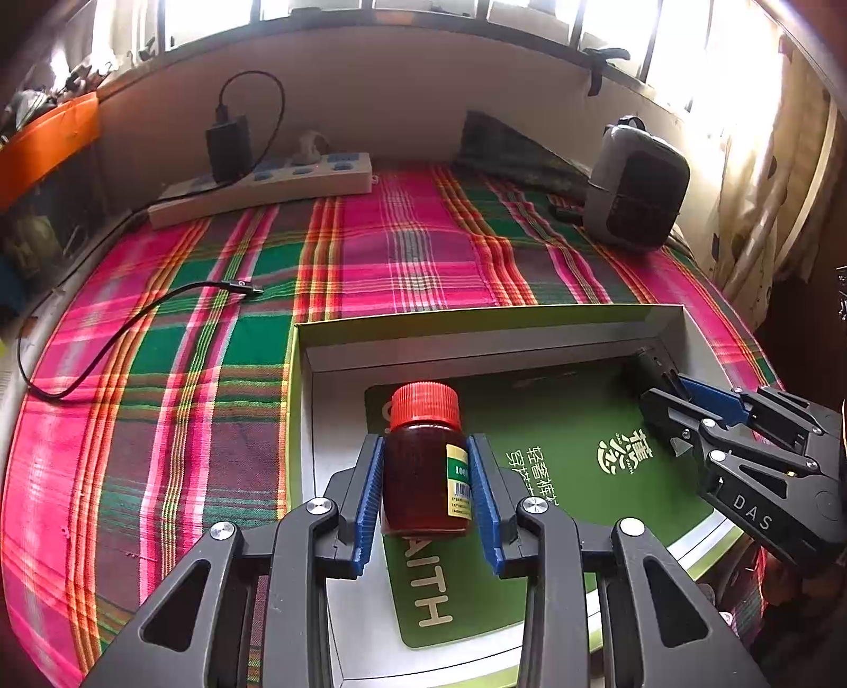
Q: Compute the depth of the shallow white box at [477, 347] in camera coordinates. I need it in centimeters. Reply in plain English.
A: From where the picture was taken, the shallow white box at [477, 347] is about 16.1 cm away.
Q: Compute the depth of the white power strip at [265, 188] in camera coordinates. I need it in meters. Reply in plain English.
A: The white power strip at [265, 188] lies at roughly 0.264 m from the camera.
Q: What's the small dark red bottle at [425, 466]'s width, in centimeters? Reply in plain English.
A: Measured across, the small dark red bottle at [425, 466] comes to 2.8 cm.
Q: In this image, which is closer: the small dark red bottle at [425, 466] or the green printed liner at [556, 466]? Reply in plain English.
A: Of the small dark red bottle at [425, 466] and the green printed liner at [556, 466], the lower depth value goes to the small dark red bottle.
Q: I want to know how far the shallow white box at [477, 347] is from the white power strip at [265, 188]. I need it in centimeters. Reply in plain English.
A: The 3D distance between the shallow white box at [477, 347] and the white power strip at [265, 188] comes to 26.6 cm.
